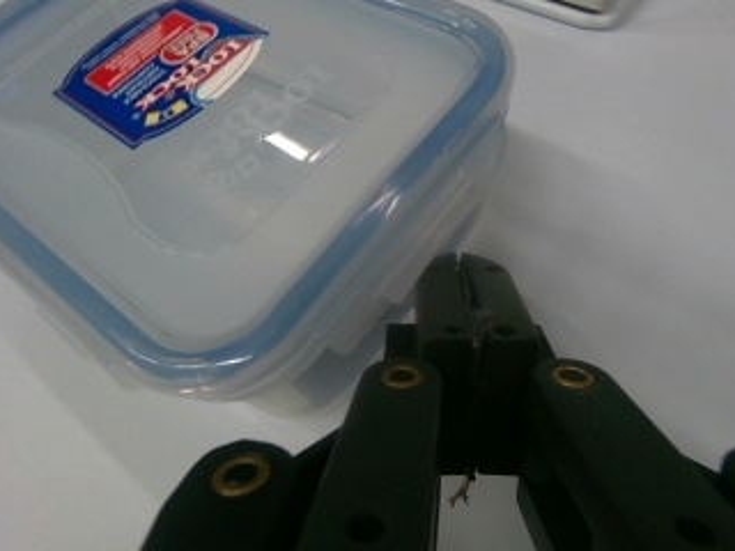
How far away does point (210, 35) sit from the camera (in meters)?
0.112

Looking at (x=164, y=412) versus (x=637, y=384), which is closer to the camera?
(x=637, y=384)

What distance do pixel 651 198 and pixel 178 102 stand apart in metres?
0.118

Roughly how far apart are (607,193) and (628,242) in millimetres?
16

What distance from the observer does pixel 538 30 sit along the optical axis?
0.166 m

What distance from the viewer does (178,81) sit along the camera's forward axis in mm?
107

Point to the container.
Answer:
(207, 173)

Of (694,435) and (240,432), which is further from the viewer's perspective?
(240,432)

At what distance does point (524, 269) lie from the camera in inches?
4.96

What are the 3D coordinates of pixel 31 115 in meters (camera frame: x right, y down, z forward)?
(-0.070, -0.033, 0.109)

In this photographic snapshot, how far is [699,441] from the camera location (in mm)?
100

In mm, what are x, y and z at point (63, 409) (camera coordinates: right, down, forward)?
(-77, 34, 133)

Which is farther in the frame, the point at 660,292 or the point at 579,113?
the point at 579,113

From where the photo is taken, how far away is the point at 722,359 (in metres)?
0.106

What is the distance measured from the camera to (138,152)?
100mm

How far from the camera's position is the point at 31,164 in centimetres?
10.4

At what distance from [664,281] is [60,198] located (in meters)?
0.133

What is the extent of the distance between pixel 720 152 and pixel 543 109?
51mm
